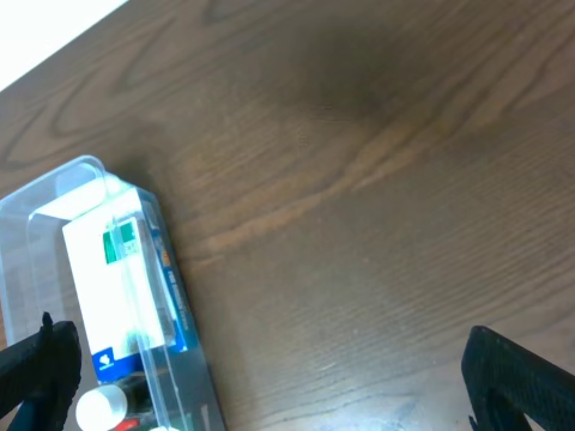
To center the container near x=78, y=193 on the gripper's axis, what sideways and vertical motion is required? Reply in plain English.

You'd move 18.8 cm left and 6.6 cm down.

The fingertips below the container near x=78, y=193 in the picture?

Yes.

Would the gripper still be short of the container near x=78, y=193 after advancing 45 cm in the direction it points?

no

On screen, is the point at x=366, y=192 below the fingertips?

No.

